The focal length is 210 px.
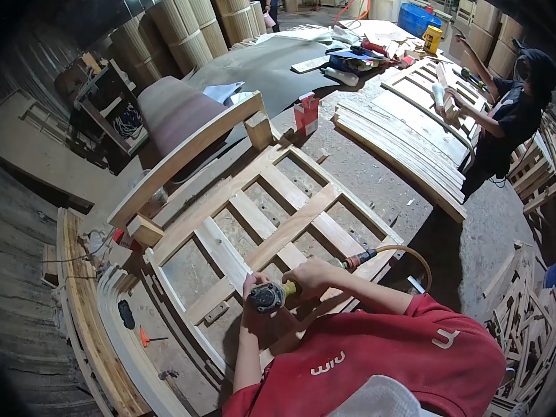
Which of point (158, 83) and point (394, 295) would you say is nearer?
point (394, 295)

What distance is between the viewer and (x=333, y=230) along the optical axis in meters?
0.572

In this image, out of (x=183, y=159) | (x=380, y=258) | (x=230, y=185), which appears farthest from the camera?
(x=230, y=185)

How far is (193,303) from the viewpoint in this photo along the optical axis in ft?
1.807

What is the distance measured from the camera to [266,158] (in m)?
0.705

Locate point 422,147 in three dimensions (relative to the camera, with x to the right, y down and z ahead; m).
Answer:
(0.548, -0.240, 0.654)

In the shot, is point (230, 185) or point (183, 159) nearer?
point (183, 159)

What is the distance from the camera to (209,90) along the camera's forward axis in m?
1.046

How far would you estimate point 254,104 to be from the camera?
2.069 feet

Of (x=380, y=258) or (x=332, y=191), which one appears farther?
(x=332, y=191)

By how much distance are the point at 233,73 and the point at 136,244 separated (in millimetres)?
988

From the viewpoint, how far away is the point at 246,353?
360mm

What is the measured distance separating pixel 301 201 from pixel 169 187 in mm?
522

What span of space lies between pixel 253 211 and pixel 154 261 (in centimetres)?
38.7

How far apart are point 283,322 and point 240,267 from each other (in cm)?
19.0

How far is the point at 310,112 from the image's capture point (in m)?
0.656

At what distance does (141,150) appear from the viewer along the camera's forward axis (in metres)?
1.844

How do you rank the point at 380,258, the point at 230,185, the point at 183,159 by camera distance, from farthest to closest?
the point at 230,185
the point at 183,159
the point at 380,258

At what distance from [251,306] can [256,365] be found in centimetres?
13.9

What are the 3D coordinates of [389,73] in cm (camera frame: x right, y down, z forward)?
(63.3, -79.5, 93.1)

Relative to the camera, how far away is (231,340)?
20.21 inches

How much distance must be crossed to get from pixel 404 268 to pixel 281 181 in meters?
0.986

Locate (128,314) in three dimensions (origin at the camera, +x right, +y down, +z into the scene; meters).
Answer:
(-0.602, 0.409, 0.612)
